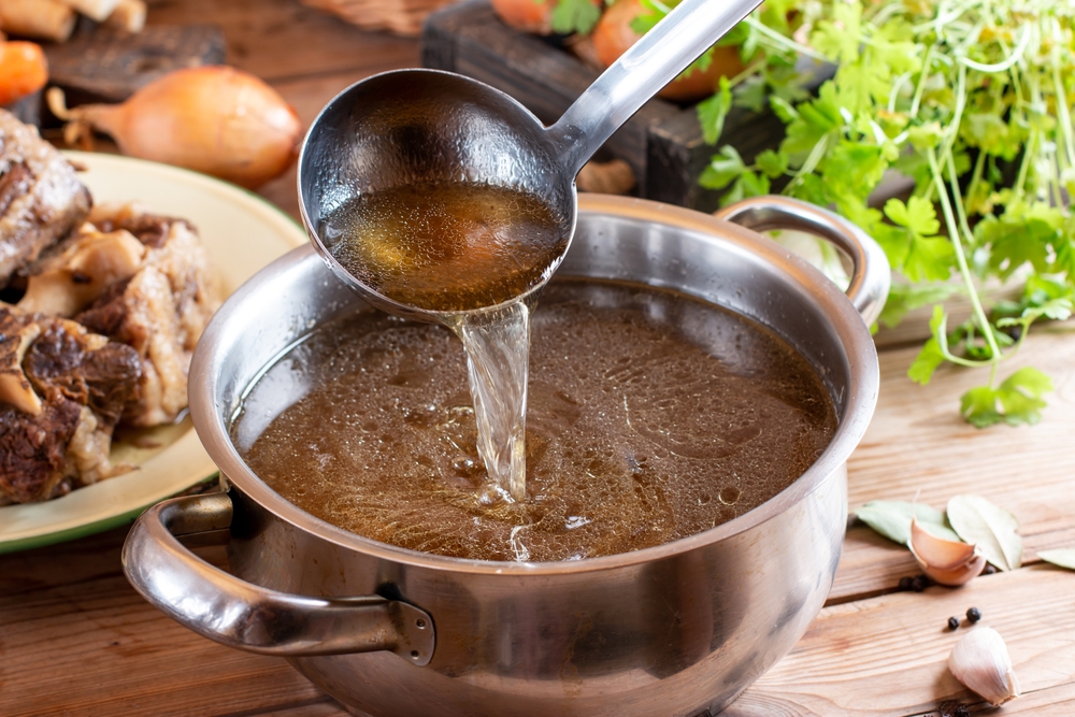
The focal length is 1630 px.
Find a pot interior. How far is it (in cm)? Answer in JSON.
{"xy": [589, 255], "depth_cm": 56.0}
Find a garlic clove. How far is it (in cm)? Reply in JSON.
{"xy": [985, 665], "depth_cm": 47.9}
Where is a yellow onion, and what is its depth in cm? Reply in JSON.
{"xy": [197, 125], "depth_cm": 73.8}
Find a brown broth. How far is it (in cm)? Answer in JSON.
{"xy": [589, 435], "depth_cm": 50.1}
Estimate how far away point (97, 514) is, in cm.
52.5
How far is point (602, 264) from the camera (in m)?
0.561
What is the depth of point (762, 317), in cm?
53.7
